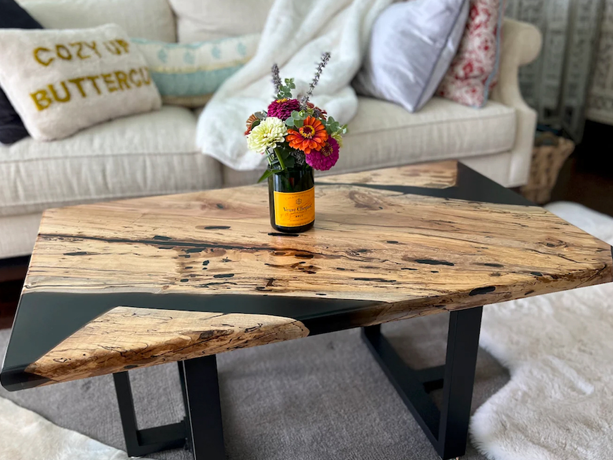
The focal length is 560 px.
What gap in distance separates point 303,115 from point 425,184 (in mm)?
452

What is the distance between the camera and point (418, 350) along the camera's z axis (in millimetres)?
1513

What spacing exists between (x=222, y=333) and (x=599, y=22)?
2756 mm

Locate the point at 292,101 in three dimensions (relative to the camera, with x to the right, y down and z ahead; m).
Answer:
(-0.03, -0.24, 1.04)

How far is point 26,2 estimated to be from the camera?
203 centimetres

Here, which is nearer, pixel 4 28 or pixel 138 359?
pixel 138 359

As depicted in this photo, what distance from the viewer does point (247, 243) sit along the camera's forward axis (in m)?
1.06

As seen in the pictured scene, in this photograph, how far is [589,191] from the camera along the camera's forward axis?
250 cm

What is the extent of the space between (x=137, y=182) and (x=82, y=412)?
0.70 m

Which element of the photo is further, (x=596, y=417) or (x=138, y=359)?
(x=596, y=417)

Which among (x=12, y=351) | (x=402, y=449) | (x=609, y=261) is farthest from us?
(x=402, y=449)

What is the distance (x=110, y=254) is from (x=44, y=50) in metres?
0.98

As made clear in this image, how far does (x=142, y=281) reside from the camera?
930 millimetres

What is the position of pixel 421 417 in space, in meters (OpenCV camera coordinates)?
(0.25, 0.41, 1.23)

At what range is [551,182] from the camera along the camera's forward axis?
235 centimetres

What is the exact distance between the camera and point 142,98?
1.89m

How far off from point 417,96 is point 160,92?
0.93m

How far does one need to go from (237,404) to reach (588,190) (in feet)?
6.33

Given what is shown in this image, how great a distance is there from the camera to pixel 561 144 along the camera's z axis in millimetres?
2276

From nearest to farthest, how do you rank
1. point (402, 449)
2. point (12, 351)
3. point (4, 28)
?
point (12, 351)
point (402, 449)
point (4, 28)

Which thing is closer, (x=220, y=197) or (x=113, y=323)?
(x=113, y=323)

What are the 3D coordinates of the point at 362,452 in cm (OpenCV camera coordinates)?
(12, 47, 118)

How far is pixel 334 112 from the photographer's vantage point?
1.81m
